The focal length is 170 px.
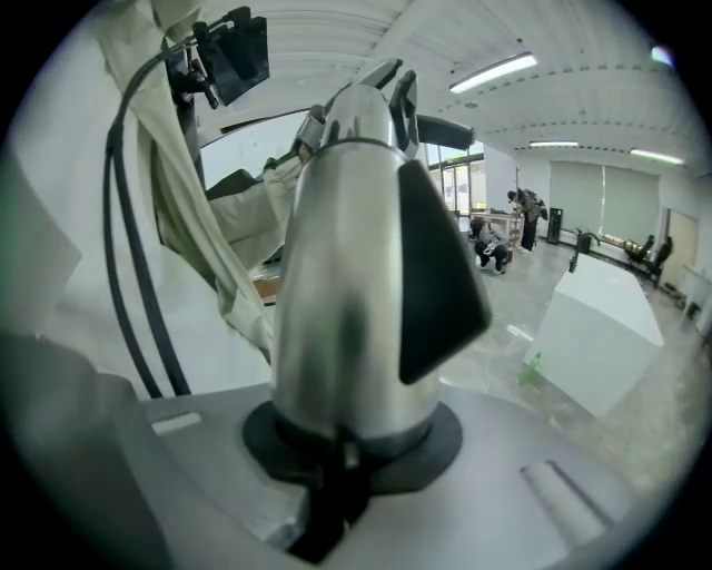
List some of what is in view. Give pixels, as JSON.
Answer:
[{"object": "white block", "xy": [601, 324]}]

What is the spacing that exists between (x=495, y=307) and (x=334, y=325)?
1.952m

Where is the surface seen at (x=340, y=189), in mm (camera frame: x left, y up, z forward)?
(6, 34, 56)

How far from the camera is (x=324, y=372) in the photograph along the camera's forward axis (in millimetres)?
49

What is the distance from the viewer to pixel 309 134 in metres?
0.131

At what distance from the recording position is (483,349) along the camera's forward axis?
1009mm

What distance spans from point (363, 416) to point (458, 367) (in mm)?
1213

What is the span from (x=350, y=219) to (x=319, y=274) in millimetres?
21

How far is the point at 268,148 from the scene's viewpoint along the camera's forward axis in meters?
0.831

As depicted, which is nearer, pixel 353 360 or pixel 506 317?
pixel 353 360

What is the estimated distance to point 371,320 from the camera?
0.162 ft

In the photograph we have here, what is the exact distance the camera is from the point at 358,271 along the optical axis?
51 millimetres

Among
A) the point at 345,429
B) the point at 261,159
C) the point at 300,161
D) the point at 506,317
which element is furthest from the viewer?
the point at 506,317

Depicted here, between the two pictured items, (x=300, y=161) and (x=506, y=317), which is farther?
(x=506, y=317)

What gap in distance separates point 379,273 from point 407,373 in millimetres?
33

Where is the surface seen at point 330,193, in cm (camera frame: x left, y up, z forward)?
(0.9, 3.4, 5.7)

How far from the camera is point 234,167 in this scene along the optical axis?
833 mm

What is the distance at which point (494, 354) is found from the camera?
935mm
